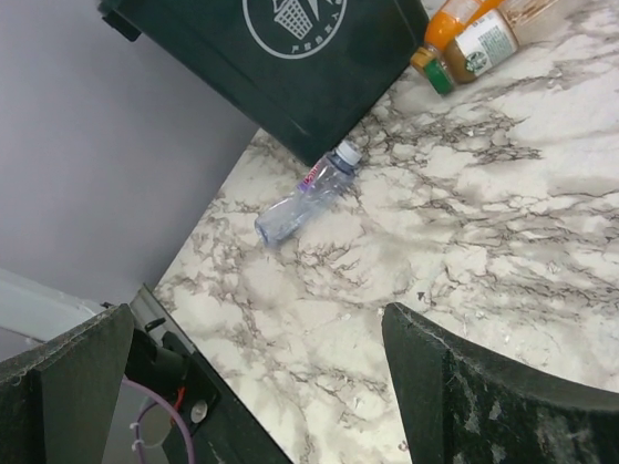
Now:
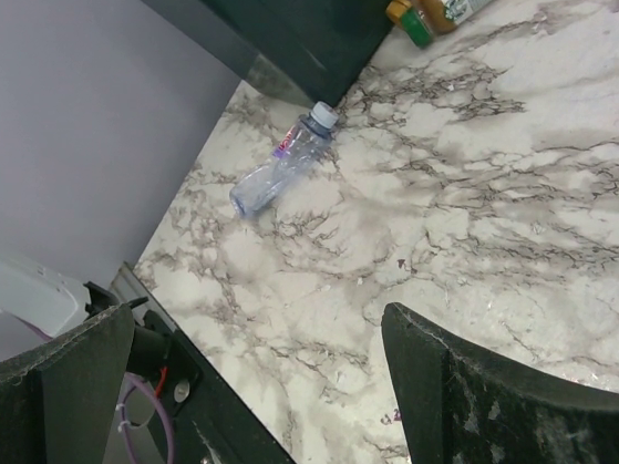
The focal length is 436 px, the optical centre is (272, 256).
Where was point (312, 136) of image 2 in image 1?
[336, 172]
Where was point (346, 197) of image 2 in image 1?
[367, 231]
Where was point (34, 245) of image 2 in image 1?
[61, 263]
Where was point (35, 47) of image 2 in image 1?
[79, 78]
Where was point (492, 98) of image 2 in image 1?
[510, 144]
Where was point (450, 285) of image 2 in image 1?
[468, 318]
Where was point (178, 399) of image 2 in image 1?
[195, 419]
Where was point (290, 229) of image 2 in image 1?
[312, 259]
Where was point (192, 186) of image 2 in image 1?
[215, 214]
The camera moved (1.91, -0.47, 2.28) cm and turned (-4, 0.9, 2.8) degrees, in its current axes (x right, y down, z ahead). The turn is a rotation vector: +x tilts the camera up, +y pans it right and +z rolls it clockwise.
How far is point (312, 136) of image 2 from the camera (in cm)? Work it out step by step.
Same point in image 1: (336, 172)
Lens distortion: small
With the camera's turn undone = (336, 172) rotated by (4, -0.9, -2.8) degrees = (325, 137)
Parallax in x = 325 − 312 = 13 px
Pixels from centre = 325 − 272 = 53 px
Depth = (focal length × move right − pixels from centre × move ahead) / parallax = (436 × 1.91 − 53 × 2.28) / 13 = (832.76 − 120.84) / 13 = 711.92 / 13 = 54.8 cm
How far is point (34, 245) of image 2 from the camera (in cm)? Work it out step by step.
Same point in image 1: (61, 263)
Lens distortion: small
With the camera's turn undone = (61, 263) rotated by (4, -0.9, -2.8) degrees = (52, 243)
Parallax in x = 52 − 34 = 18 px
Pixels from centre = 52 − 272 = -220 px
Depth = (focal length × move right − pixels from centre × move ahead) / parallax = (436 × 1.91 − (-220) × 2.28) / 18 = (832.76 − (-501.6)) / 18 = 1334.36 / 18 = 74.1 cm
